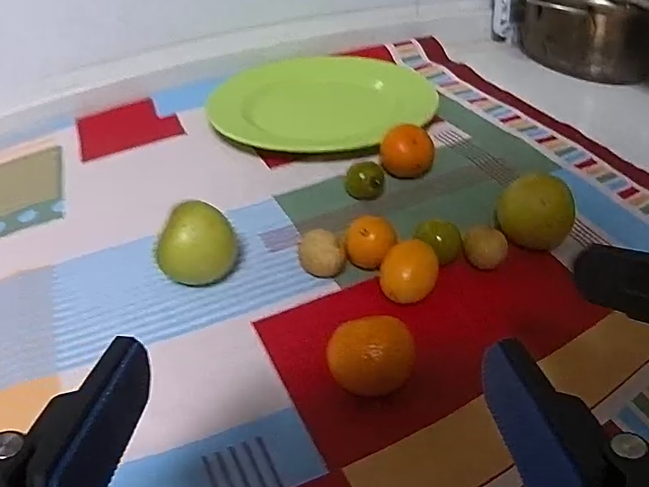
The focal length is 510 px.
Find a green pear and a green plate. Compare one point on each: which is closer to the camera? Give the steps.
Green pear: at (195, 245), depth ≈ 27.6 cm
Green plate: at (301, 103), depth ≈ 50.0 cm
Depths: 27.6 < 50.0
Closer: green pear
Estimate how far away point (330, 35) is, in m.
0.583
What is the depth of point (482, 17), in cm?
66.3
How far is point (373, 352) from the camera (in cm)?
21.5
